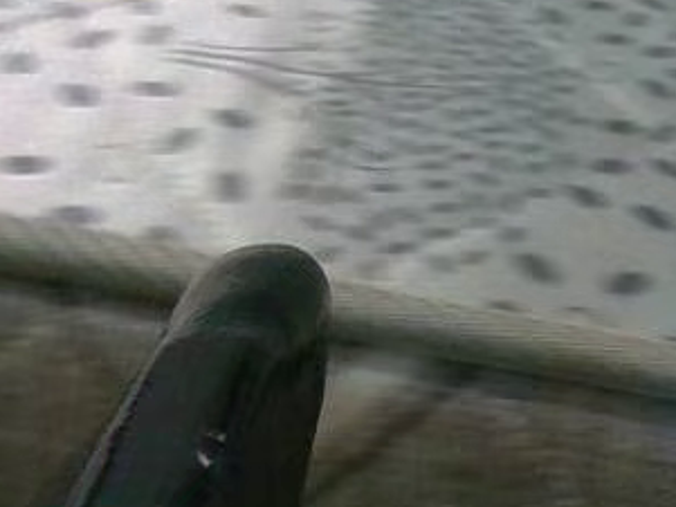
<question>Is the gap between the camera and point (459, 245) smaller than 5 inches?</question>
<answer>nope</answer>
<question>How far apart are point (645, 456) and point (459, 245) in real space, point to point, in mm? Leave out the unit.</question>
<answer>53</answer>
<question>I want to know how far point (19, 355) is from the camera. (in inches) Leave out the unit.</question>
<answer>6.9</answer>
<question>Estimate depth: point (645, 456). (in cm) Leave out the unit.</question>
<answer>15.7</answer>
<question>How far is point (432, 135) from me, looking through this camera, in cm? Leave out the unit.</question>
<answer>20.1</answer>
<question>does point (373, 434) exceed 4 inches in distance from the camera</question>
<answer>yep</answer>
